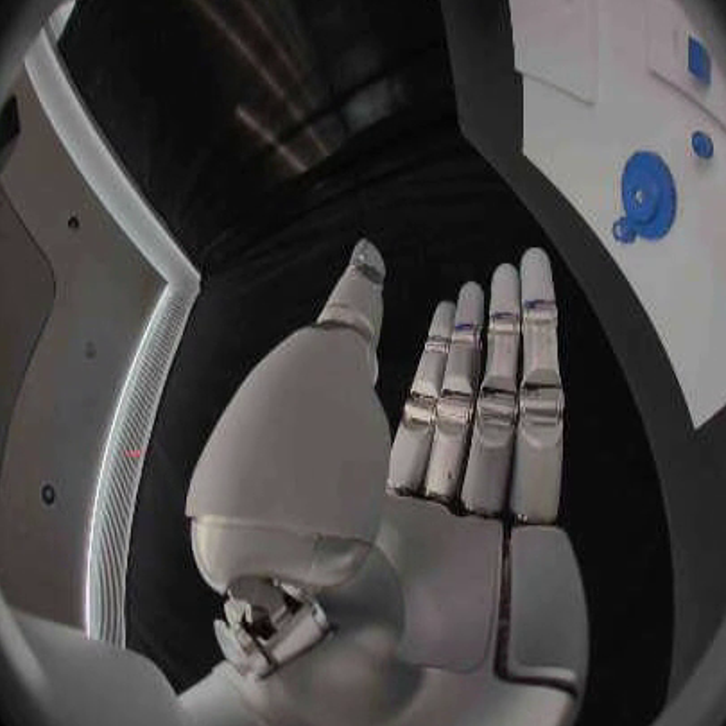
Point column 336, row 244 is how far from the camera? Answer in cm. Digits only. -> 111.4
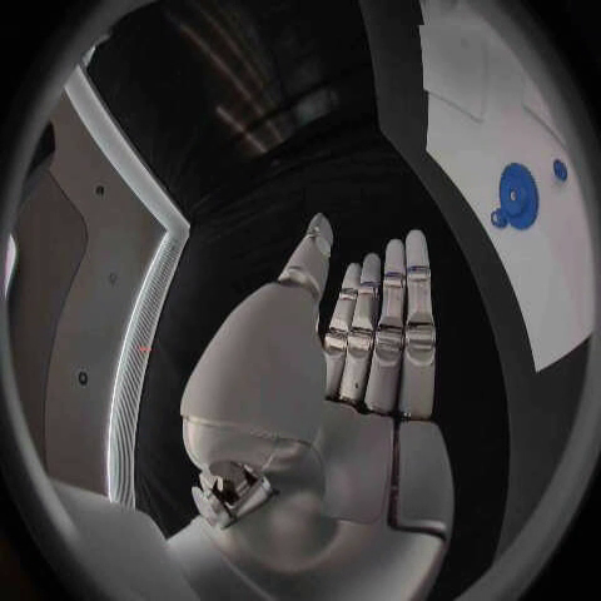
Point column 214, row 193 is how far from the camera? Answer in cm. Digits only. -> 152.1
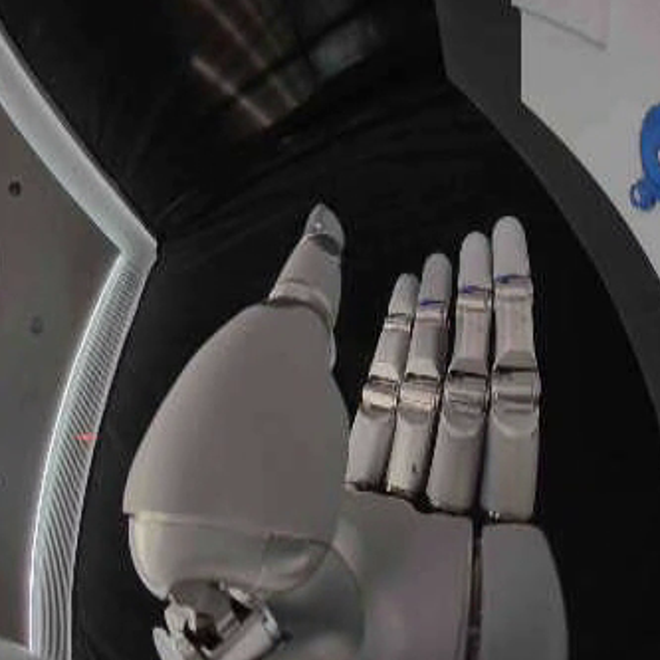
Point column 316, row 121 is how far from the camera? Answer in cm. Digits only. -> 123.3
